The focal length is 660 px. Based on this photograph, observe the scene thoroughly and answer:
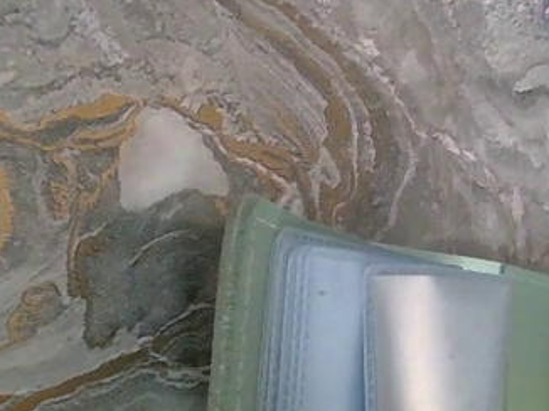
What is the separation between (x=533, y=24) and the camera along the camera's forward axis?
0.189 meters

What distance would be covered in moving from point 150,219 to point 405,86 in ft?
0.237

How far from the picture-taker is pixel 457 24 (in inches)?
6.65

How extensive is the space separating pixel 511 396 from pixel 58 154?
0.407 ft

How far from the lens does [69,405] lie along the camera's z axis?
0.355 feet

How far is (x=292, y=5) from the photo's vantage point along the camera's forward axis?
5.44 inches

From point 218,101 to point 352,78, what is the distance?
0.117 ft

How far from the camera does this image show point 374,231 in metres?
0.149

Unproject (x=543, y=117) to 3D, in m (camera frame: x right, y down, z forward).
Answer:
(0.079, -0.026, 0.190)

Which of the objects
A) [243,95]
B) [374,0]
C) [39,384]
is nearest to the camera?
[39,384]

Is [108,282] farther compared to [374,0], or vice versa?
[374,0]

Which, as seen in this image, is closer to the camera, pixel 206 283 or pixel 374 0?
pixel 206 283

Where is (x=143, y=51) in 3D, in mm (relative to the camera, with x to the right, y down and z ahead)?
(-23, -27, 119)

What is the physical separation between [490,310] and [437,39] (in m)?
0.069

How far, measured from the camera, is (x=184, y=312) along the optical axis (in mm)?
121

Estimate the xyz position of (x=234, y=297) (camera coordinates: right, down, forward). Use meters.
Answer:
(-0.006, 0.015, 0.109)

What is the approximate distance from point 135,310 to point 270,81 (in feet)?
0.172

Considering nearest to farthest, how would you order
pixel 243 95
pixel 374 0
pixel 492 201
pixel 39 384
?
pixel 39 384
pixel 243 95
pixel 374 0
pixel 492 201

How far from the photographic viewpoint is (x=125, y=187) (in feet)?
0.380

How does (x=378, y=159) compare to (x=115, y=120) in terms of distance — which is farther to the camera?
(x=378, y=159)

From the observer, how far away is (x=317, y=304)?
113 mm

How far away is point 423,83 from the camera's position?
160 mm
